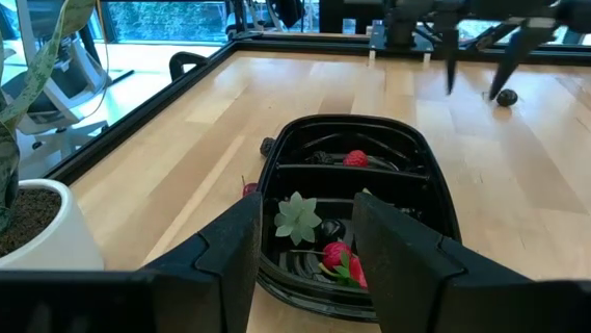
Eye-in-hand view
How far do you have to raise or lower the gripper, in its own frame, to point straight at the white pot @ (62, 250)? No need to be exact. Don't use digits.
down eight centimetres
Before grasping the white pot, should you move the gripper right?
no
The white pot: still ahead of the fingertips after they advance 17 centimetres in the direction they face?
no
